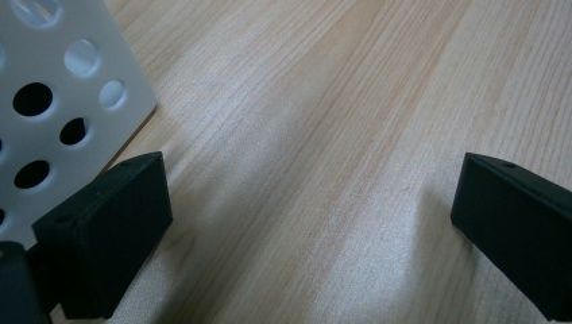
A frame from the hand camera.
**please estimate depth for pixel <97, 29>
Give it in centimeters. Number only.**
7.5

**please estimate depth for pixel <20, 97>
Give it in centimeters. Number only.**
6.6

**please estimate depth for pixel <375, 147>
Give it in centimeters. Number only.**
10.9

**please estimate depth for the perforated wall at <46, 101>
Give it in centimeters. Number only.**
7.2

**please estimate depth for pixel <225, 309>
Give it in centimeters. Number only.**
8.7

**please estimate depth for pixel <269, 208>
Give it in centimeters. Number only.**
9.9

